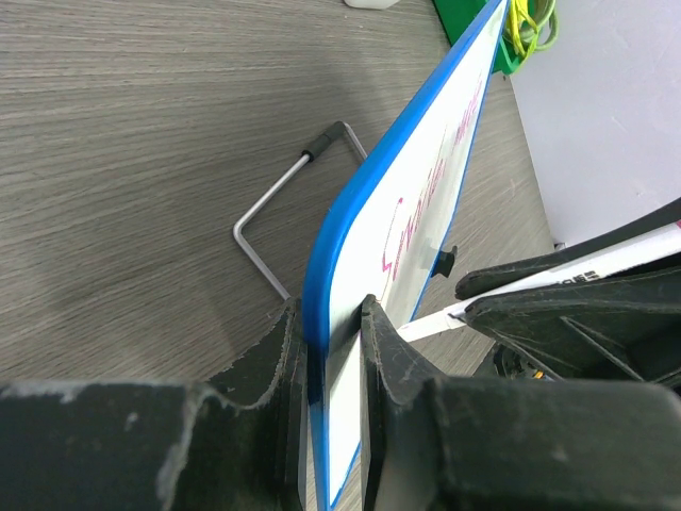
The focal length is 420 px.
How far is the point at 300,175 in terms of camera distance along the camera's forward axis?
0.995 feet

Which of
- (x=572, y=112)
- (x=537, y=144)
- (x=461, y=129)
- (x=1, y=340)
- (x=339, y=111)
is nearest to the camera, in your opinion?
(x=1, y=340)

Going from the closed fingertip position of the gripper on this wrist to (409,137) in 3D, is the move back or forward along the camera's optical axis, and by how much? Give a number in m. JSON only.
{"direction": "back", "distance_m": 0.020}

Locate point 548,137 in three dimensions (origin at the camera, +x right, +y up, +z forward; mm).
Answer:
(359, 208, 718)

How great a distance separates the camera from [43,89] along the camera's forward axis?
19.0 cm

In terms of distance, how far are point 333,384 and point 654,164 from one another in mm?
734

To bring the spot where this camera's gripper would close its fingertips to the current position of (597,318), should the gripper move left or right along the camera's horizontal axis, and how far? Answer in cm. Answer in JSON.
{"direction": "right", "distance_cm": 10.7}

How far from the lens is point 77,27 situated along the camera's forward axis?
20.5 centimetres

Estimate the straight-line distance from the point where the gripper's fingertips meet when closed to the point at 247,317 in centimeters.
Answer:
11.8

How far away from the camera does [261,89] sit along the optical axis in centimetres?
28.8

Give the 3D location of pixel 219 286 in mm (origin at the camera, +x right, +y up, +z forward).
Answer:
(-71, -17, 243)

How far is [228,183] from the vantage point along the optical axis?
0.257m

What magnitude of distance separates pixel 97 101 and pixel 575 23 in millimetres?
717

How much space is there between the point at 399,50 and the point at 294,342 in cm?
41.9

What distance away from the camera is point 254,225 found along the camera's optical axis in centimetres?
26.7

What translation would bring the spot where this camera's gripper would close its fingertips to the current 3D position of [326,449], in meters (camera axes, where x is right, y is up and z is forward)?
(-0.003, -0.058, 0.016)

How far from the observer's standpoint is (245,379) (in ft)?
0.258

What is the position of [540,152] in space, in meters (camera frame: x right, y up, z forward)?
(0.351, 0.186, 0.734)

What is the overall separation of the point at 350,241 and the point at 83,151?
0.164 m

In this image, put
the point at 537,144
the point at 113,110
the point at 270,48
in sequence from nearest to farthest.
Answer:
the point at 113,110 → the point at 270,48 → the point at 537,144

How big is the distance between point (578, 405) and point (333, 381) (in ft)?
0.364

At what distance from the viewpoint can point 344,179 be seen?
1.115 ft

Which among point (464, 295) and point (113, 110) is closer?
point (464, 295)

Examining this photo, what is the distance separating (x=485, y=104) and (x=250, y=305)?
0.502 metres

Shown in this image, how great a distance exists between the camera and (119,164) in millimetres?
211

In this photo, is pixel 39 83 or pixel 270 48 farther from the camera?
pixel 270 48

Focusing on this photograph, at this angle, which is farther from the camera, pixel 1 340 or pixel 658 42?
pixel 658 42
